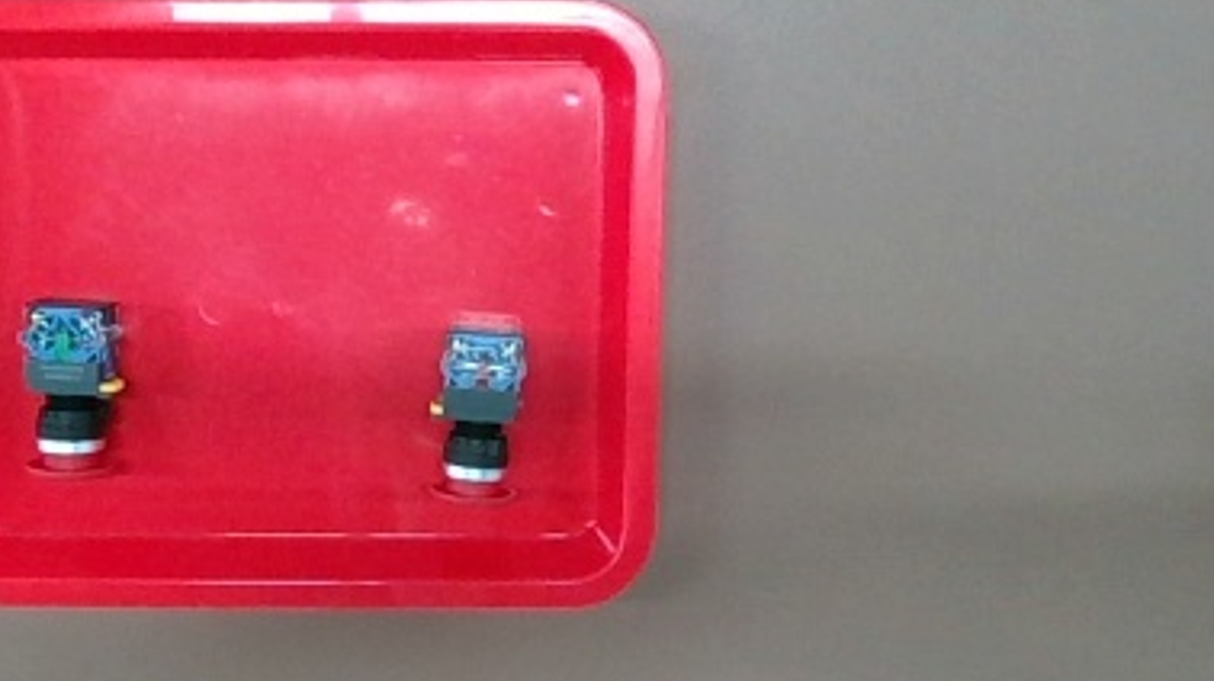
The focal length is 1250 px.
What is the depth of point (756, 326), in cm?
56.3
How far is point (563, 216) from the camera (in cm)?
55.0
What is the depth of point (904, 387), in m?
0.569
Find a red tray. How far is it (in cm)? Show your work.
Position in the image: (293, 184)
Edge pixels: (266, 1), (266, 605)
Size in the image = 605 - 1 = 604 px
Real size ≈ 25.9 cm
Distance = focal length × real size / size in the image = 1250 × 25.9 / 604 = 53.6 cm
